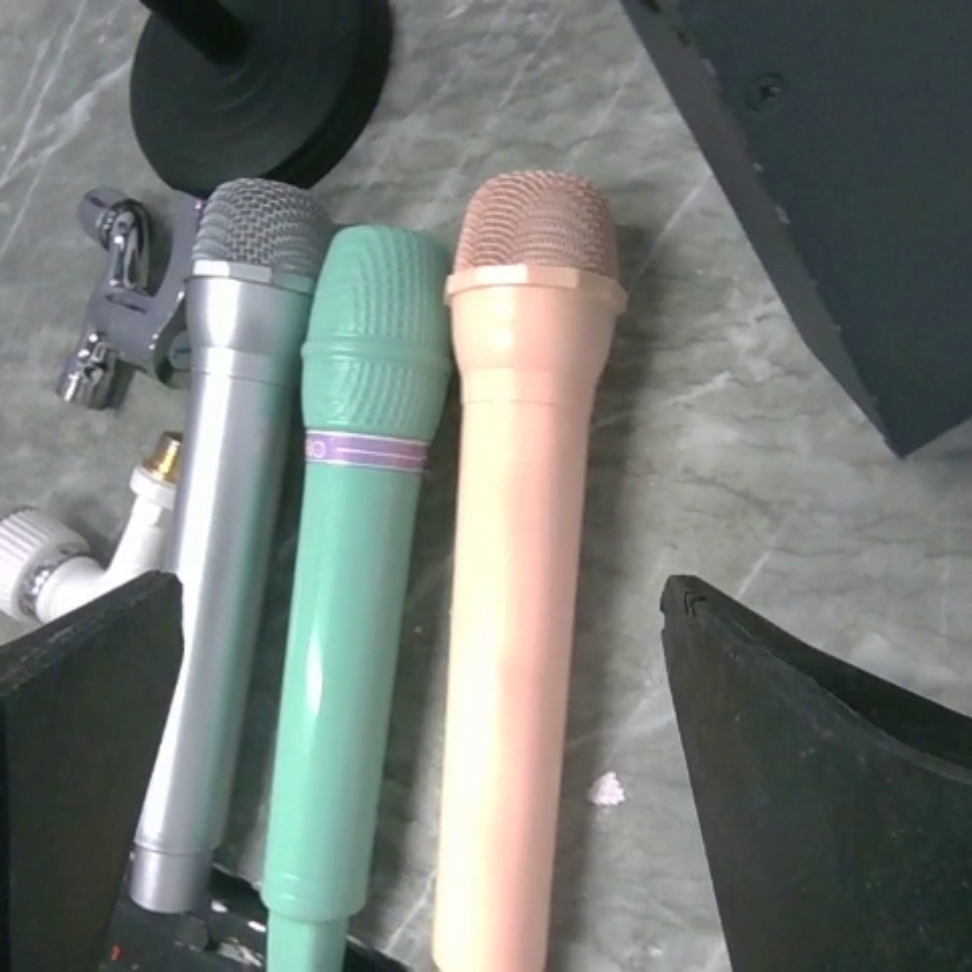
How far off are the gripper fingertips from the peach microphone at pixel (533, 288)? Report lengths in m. approx 0.103 meters
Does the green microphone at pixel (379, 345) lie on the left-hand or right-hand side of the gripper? left
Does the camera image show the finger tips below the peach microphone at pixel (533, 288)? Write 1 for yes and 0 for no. 1
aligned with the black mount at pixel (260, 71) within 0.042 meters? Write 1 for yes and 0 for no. 0
